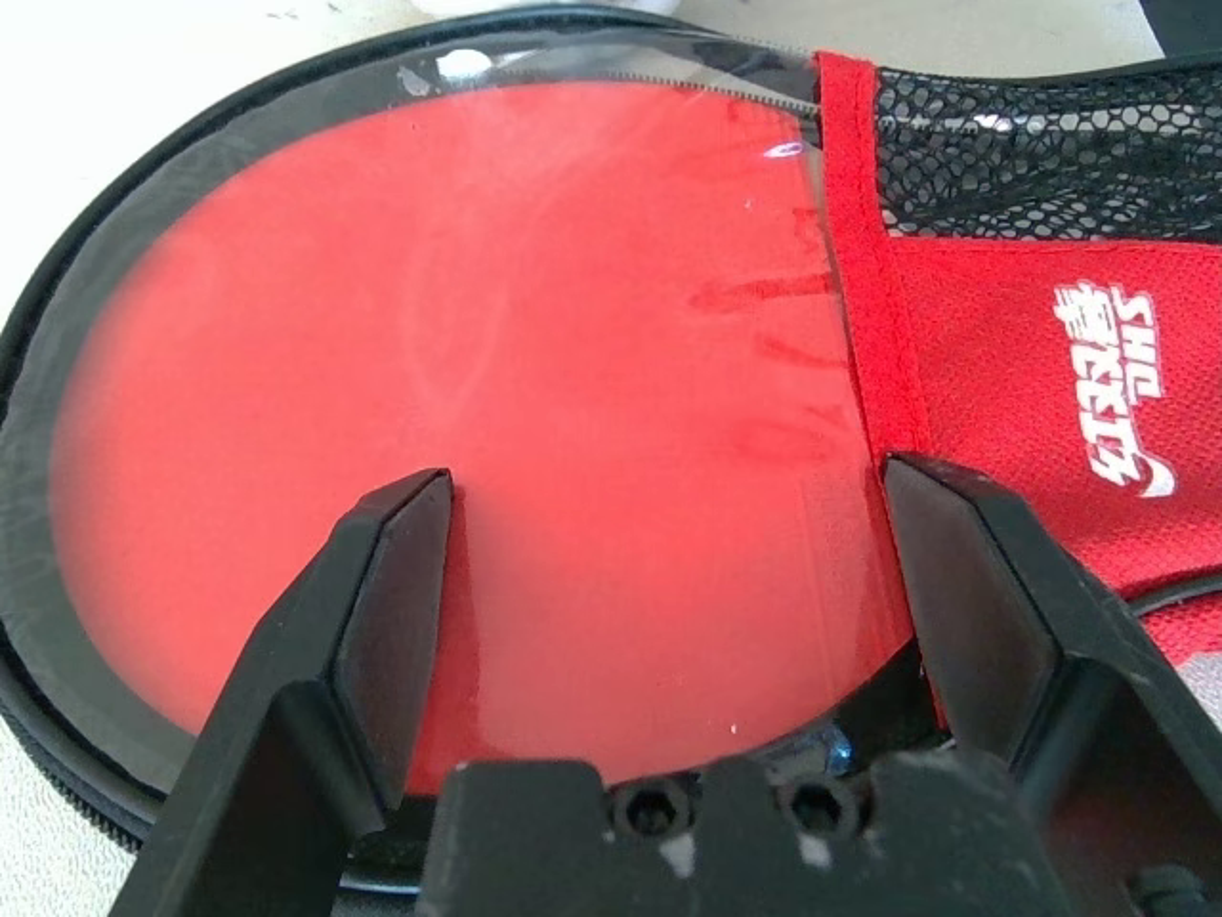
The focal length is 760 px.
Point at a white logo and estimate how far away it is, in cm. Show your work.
Pixel: (1110, 325)
Edge pixels: (1078, 394), (1159, 384)
Apparent size = sqrt((1159 - 1078)**2 + (394 - 384)**2) = 82 px
Actual size ~ 1.4 cm
Distance from the camera = focal length * actual size / apparent size = 760 * 1.4 / 82 = 13.0 cm
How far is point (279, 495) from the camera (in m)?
0.13
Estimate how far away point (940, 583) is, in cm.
10.1
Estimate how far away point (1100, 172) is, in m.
0.15
